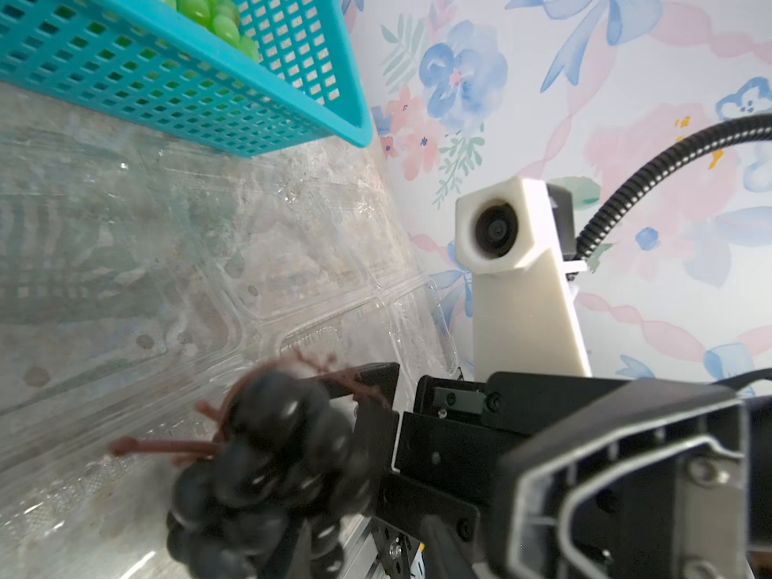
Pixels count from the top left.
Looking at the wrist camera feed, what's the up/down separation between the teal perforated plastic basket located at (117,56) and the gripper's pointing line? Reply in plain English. On the wrist cam picture, the teal perforated plastic basket is away from where the fingers aim, vertically, by 0.117 meters up.
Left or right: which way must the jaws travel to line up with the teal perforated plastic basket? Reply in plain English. Compared with the jaws, the teal perforated plastic basket is off to the left.
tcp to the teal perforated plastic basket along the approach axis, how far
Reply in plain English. To be level with the teal perforated plastic basket, the gripper must still advance 0.131 meters.
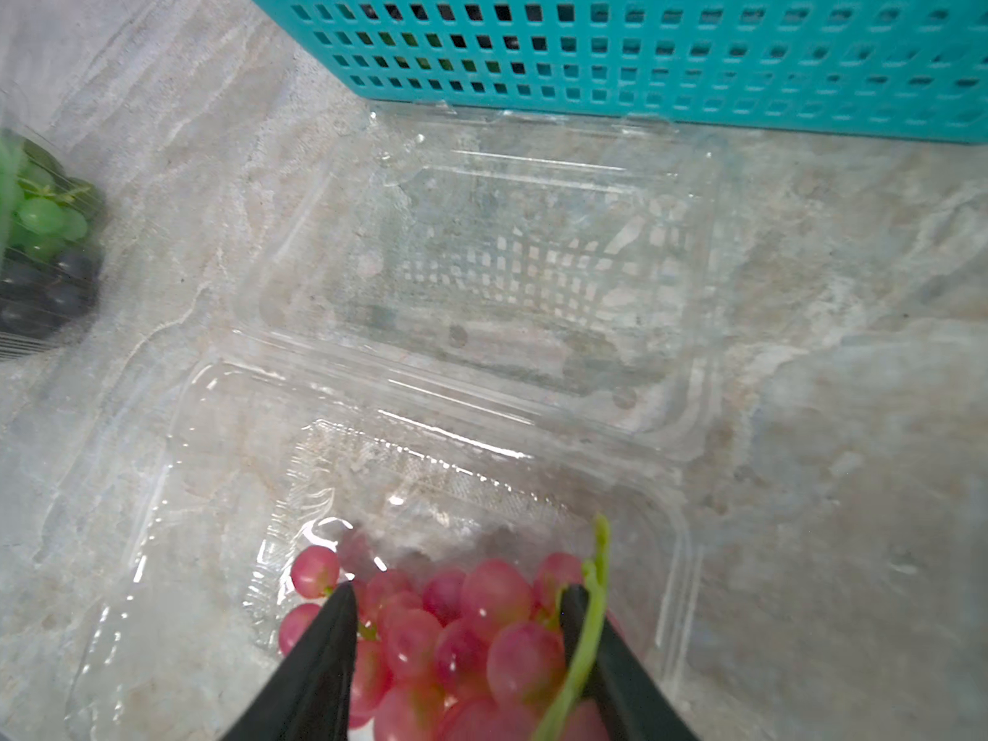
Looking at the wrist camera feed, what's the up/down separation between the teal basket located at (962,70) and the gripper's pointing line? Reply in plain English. On the wrist cam picture, the teal basket is away from where the fingers aim, vertically, by 0.108 meters up.
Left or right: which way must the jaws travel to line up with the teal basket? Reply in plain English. Compared with the jaws, the teal basket is off to the right.
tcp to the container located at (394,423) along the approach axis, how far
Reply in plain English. To be level with the container located at (394,423), the gripper must still advance 0.107 meters.
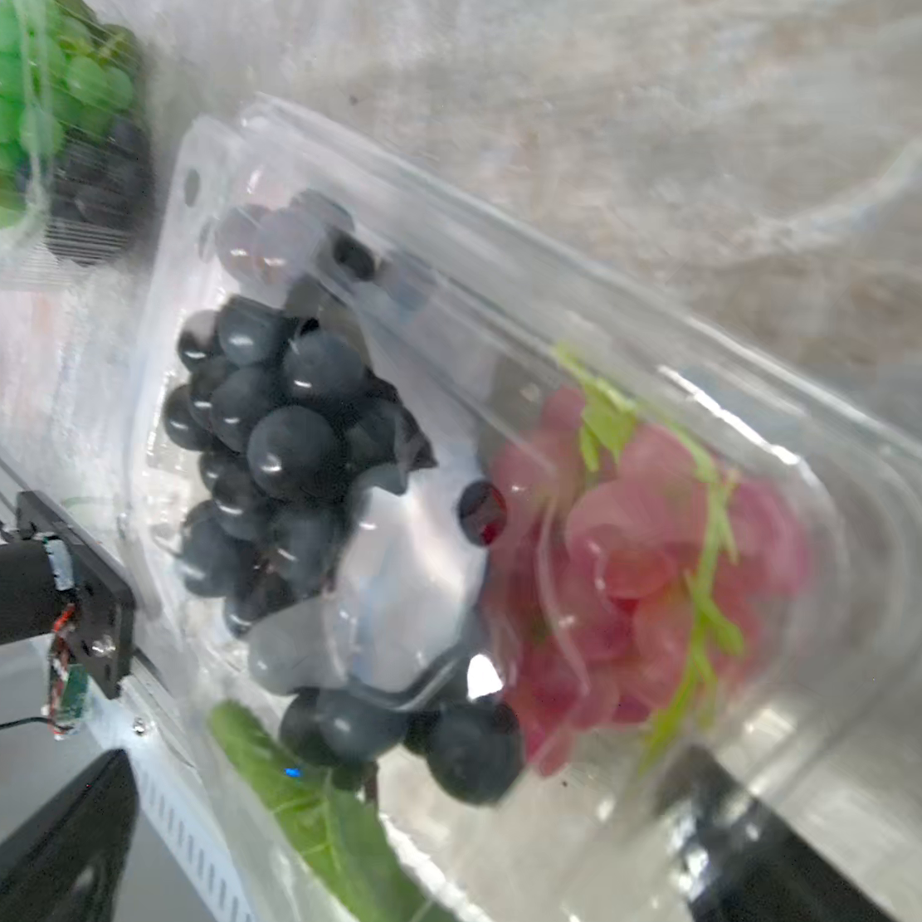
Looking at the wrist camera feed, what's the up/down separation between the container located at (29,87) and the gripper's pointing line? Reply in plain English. On the wrist cam picture, the container located at (29,87) is away from where the fingers aim, vertically, by 0.121 meters up.
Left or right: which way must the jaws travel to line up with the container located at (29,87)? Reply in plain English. Compared with the jaws, the container located at (29,87) is off to the left.
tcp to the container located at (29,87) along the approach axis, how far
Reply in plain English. To be level with the container located at (29,87), the gripper must still advance 0.280 meters.
